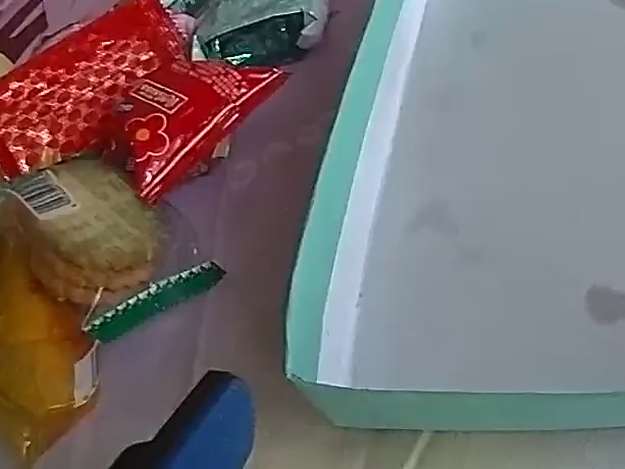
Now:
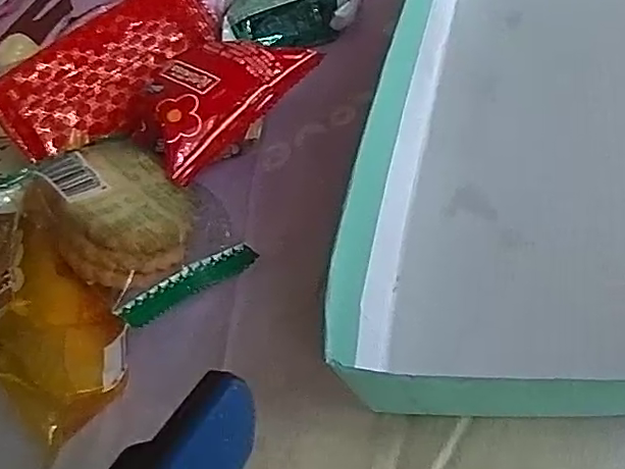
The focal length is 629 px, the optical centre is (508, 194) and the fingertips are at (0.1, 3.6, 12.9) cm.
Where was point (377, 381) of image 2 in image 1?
[339, 396]
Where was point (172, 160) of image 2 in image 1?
[140, 178]
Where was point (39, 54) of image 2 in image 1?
[13, 72]
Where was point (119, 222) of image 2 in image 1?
[89, 240]
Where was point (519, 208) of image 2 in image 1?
[481, 223]
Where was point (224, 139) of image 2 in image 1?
[192, 157]
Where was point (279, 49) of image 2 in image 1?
[246, 68]
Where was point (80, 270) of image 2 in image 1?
[51, 287]
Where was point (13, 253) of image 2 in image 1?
out of view
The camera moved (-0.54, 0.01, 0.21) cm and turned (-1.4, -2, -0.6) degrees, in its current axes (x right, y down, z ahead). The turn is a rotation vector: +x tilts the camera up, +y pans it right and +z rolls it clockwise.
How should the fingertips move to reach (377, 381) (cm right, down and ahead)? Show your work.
Match in image 1: (339, 396)
Lens distortion: too large to triangulate
Estimated depth: about 14.2 cm
Right of the camera: about -3.1 cm
Down from the camera: about 4.4 cm
Offset = (right, down, depth) - fingertips = (-3.1, 4.4, 14.2) - (0.1, 3.6, 12.9) = (-3.2, 0.8, 1.3) cm
If I closed now, would that point be between the fingertips? maybe
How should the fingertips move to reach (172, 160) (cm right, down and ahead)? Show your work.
Match in image 1: (140, 178)
Lens distortion: too large to triangulate
Estimated depth: about 19.1 cm
Right of the camera: about -11.4 cm
Down from the camera: about -1.2 cm
Offset = (right, down, depth) - fingertips = (-11.4, -1.2, 19.1) - (0.1, 3.6, 12.9) = (-11.5, -4.8, 6.2) cm
If I closed now, would that point be between the fingertips? no
